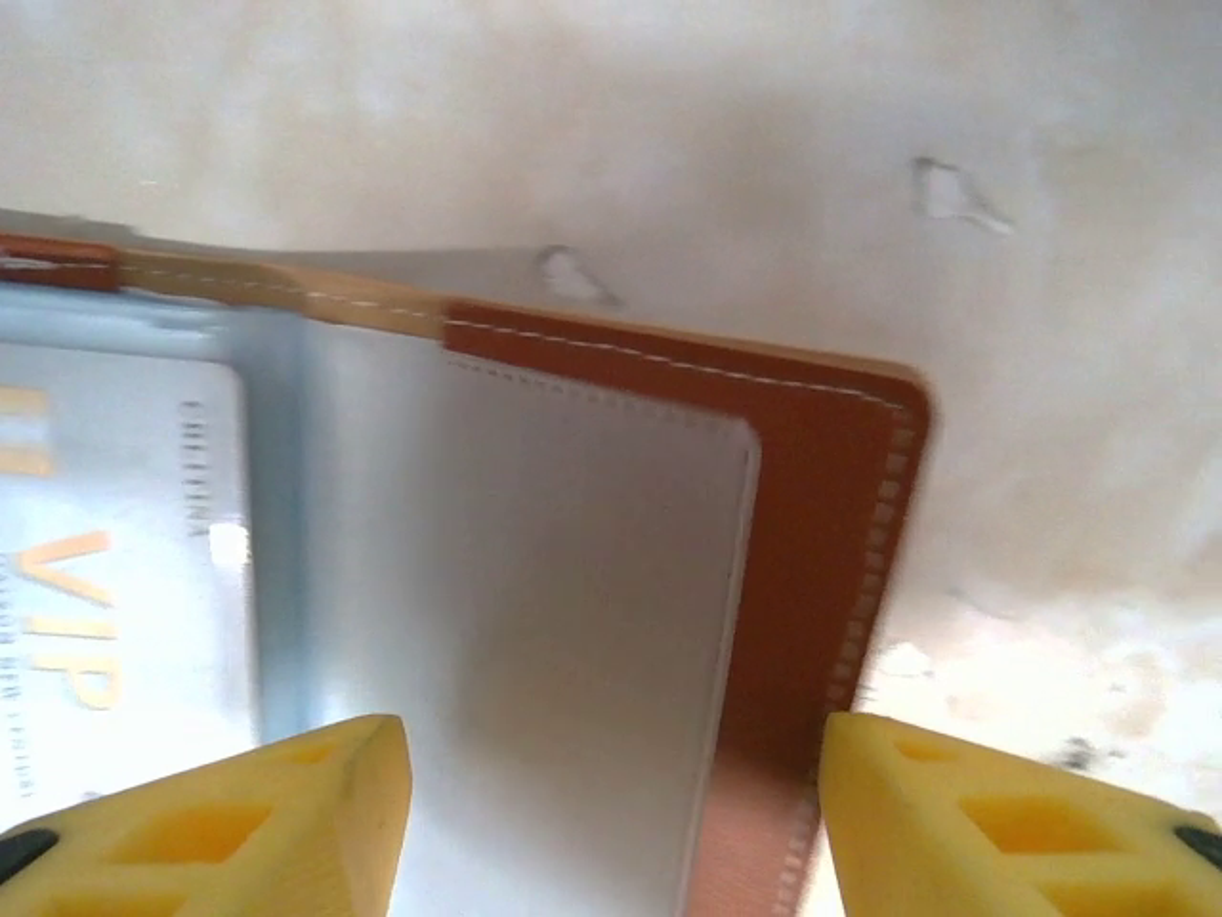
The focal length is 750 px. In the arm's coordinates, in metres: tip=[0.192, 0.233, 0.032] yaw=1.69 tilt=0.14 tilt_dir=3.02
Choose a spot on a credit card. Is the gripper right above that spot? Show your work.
Credit card: at (125, 516)
Spot straight below the gripper: (612, 699)
Error right in the picture ≈ -0.062 m
Error up in the picture ≈ 0.028 m
Picture right, in the arm's axes = (cos(yaw), sin(yaw)) = (cos(1.69), sin(1.69)) = (-0.119, 0.993)
Picture up, in the arm's axes = (-sin(yaw), cos(yaw)) = (-0.993, -0.119)
Move = error right × picture right + error up × picture up = -0.062 × (-0.119, 0.993) + 0.028 × (-0.993, -0.119) = (-0.020, -0.065) m
Target = tip + move = (0.192, 0.233) + (-0.020, -0.065) = (0.172, 0.168) m
Length of the move = √((-0.020)² + (-0.065)²) = 0.068 m
Lined up (within 0.02 m)? 0.068 ≥ 0.02, so no
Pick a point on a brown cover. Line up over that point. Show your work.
Brown cover: at (842, 425)
Spot straight below the gripper: (612, 699)
Error right in the picture ≈ 0.025 m
Error up in the picture ≈ 0.040 m
Picture right, in the arm's axes = (cos(yaw), sin(yaw)) = (cos(1.69), sin(1.69)) = (-0.119, 0.993)
Picture up, in the arm's axes = (-sin(yaw), cos(yaw)) = (-0.993, -0.119)
Move = error right × picture right + error up × picture up = 0.025 × (-0.119, 0.993) + 0.040 × (-0.993, -0.119) = (-0.043, 0.020) m
Target = tip + move = (0.192, 0.233) + (-0.043, 0.020) = (0.149, 0.253) m
Length of the move = √((-0.043)² + 0.020²) = 0.047 m
Lined up before the move (within 0.02 m)? 0.047 ≥ 0.02, so no
